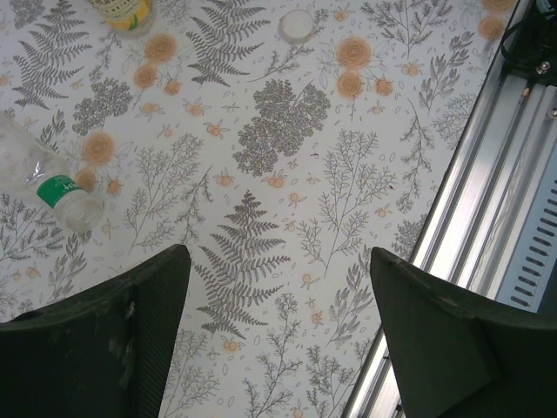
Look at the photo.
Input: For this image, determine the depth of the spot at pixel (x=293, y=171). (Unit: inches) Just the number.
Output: 15.1
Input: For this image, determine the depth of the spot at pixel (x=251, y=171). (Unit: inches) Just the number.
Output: 15.3
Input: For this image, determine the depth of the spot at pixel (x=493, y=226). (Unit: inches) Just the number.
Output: 14.1
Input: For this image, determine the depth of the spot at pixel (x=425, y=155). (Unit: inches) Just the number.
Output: 14.8
